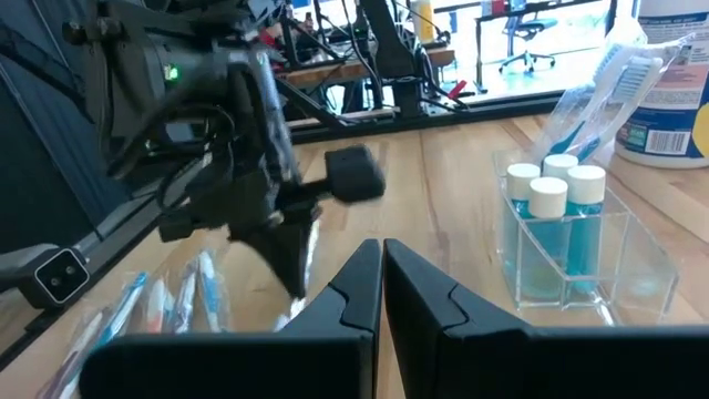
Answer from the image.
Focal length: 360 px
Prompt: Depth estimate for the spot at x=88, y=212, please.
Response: 2.424 metres

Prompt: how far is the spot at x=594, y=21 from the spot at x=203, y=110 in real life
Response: 4.399 metres

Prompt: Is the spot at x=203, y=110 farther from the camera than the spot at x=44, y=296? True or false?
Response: false

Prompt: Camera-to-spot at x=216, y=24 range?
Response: 0.229 metres

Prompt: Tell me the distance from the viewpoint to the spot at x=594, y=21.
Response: 3.478 metres

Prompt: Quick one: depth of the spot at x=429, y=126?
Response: 0.680 metres

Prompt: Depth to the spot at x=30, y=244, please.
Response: 2.026 metres

